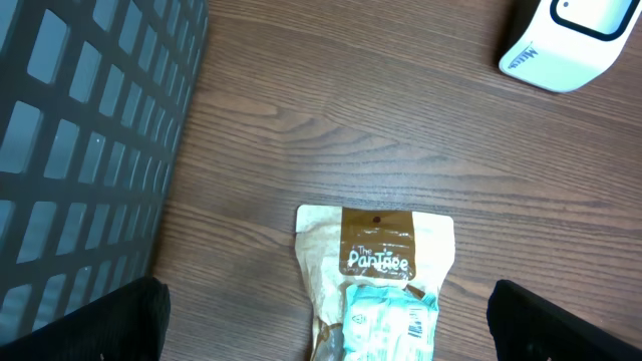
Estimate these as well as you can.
<question>The barcode at <415, 330>, relative to the gripper: left side or right side?</question>
<answer>Right.</answer>
<question>am i left of the snack pouch at <375, 255>
(yes/no)</question>
<answer>Yes.</answer>
<question>In the picture from the camera on the wrist, what's the up/down difference between the barcode at <415, 330> and the gripper's direction line? No need to be exact.</question>
<answer>16 cm down.</answer>
